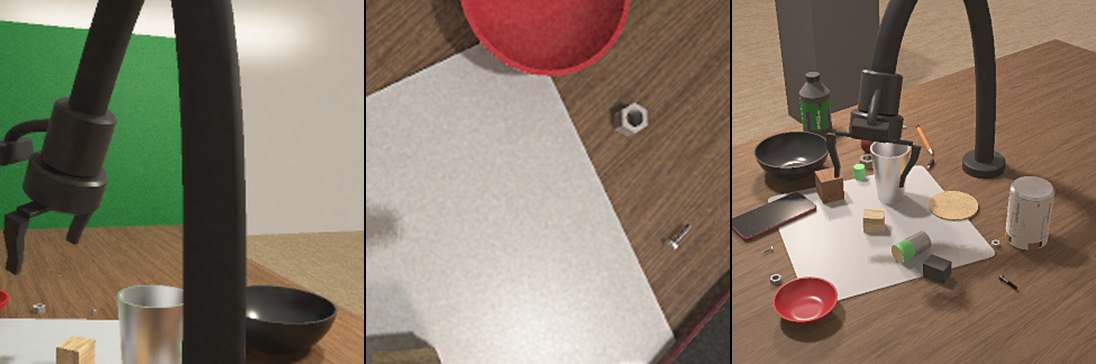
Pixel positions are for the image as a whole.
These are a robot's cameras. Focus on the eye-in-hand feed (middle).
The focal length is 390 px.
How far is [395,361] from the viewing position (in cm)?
18.2

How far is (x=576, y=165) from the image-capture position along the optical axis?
0.844 feet

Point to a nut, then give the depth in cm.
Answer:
(637, 116), 27.5 cm

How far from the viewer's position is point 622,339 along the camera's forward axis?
0.26 m

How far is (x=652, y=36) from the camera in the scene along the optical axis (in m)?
0.29

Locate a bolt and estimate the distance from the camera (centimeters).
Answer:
[672, 243], 27.1 centimeters

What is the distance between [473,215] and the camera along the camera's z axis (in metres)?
0.23
